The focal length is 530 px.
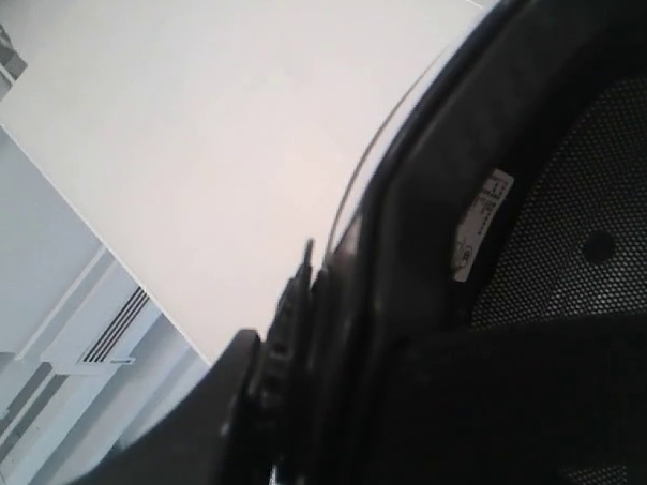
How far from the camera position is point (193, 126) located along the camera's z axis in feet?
4.058

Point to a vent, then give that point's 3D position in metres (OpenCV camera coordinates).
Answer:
[109, 328], at (-1.255, 0.502, 3.127)

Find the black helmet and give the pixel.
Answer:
[405,195]

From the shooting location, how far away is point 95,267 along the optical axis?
2675 mm

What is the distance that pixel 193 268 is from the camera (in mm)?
1178

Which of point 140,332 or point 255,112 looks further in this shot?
point 140,332

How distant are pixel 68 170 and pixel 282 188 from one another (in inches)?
29.56

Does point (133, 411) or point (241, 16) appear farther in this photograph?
point (133, 411)

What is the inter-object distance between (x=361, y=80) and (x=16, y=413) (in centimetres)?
323.2

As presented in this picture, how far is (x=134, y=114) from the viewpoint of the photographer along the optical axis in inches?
53.15

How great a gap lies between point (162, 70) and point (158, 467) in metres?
1.391

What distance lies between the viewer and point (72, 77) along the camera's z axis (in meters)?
1.515

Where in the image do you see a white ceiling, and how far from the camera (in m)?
[212, 130], 1.204 m

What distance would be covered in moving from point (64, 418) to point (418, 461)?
3.951 meters

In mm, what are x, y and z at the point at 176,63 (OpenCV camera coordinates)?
(-365, -444, 1299)

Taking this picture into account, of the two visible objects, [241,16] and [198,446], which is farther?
[241,16]

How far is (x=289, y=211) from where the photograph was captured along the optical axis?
1.061m

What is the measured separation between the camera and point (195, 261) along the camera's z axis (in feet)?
3.860

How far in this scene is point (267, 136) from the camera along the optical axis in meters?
1.117

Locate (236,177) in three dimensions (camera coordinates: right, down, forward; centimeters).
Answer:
(-19.1, -14.3, 114.7)
